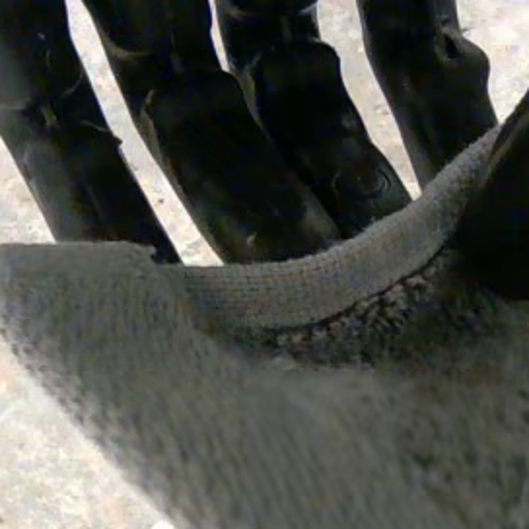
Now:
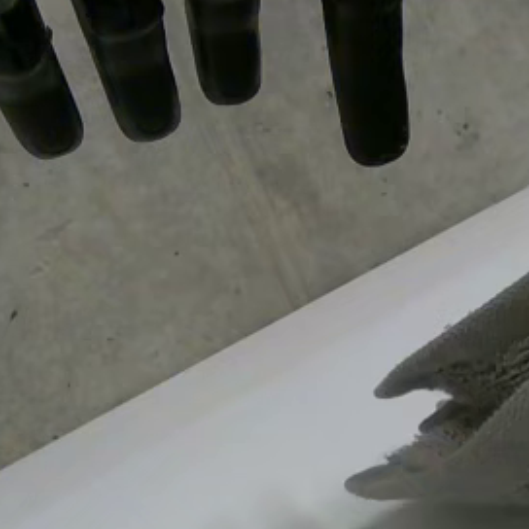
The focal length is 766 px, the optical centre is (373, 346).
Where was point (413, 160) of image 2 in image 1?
out of view
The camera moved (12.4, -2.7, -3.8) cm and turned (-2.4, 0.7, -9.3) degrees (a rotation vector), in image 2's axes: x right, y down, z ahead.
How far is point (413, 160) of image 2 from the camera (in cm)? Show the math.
Match in image 1: out of view, so can't triangulate
Depth by eye ≈ 69.0 cm
